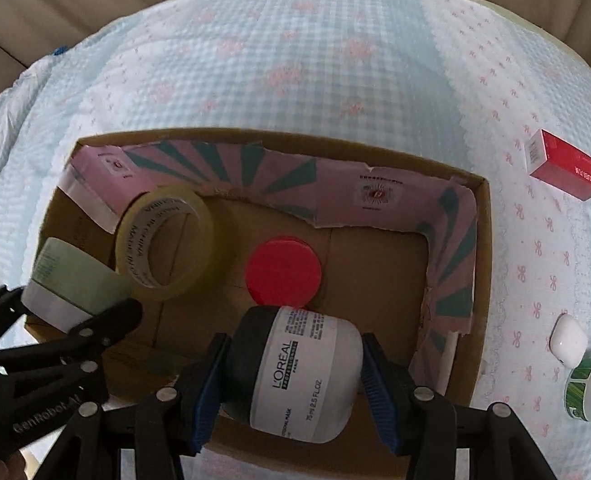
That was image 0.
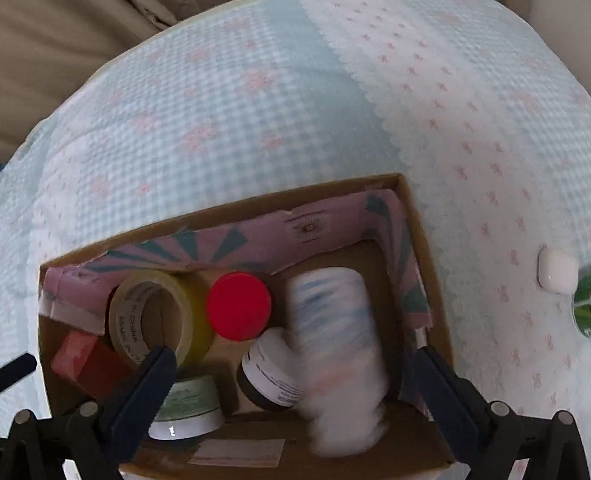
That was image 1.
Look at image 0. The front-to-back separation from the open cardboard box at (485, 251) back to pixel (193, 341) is 9.7cm.
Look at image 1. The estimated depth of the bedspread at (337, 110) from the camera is 27.6cm.
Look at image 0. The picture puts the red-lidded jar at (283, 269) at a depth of 18.5cm.
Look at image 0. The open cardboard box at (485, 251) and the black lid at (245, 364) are 12.4cm apart.
